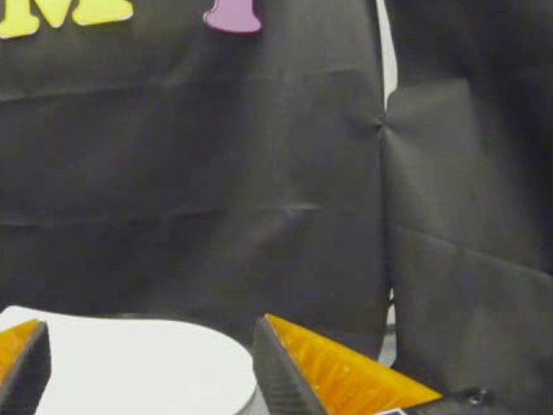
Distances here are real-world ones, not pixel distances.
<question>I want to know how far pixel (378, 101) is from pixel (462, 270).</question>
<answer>0.507 metres.</answer>
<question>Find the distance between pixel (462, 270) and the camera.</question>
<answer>0.808 metres.</answer>
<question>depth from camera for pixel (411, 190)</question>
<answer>0.953 metres.</answer>
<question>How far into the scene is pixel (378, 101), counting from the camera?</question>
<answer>1.000 metres.</answer>
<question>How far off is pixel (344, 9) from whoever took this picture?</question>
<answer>0.961 metres.</answer>
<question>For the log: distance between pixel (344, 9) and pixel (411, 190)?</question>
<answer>0.544 metres.</answer>
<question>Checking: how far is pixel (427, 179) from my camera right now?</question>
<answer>0.907 metres.</answer>
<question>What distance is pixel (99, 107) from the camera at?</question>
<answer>0.986 metres.</answer>
